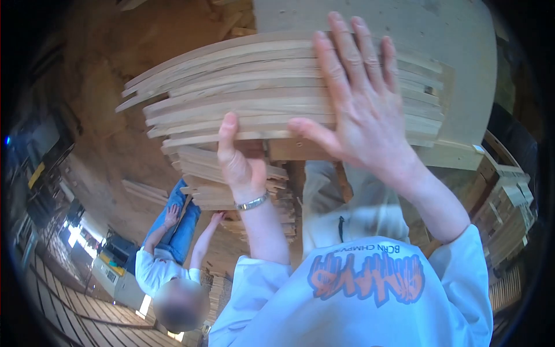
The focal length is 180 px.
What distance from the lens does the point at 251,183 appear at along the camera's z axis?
0.842ft

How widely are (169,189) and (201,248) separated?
46.38 inches

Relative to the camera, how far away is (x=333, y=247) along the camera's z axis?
0.298 meters

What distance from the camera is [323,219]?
504 mm

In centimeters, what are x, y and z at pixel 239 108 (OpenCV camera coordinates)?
(-4.4, -8.6, 19.3)

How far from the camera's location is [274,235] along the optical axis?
0.309 meters

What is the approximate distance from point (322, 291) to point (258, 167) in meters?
0.204

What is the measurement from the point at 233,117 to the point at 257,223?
178 millimetres

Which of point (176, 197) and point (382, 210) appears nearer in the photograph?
point (382, 210)

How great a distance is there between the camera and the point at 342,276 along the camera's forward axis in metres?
0.216

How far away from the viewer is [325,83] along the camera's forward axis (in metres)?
0.157

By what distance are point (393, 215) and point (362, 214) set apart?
0.090m

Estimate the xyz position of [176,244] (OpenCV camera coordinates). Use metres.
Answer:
(-0.690, 0.428, 1.016)

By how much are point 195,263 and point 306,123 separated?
3.281ft

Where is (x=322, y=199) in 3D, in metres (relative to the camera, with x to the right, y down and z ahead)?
(0.152, 0.059, 0.580)

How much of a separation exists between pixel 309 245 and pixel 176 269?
0.733 m

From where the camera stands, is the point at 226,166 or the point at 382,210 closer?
the point at 226,166

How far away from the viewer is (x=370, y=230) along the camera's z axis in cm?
40.5

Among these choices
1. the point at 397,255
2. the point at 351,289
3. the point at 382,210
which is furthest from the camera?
the point at 382,210

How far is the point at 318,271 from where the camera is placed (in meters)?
0.248

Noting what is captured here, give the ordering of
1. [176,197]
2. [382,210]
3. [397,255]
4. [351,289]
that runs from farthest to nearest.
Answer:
[176,197], [382,210], [397,255], [351,289]

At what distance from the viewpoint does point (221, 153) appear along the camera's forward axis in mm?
218
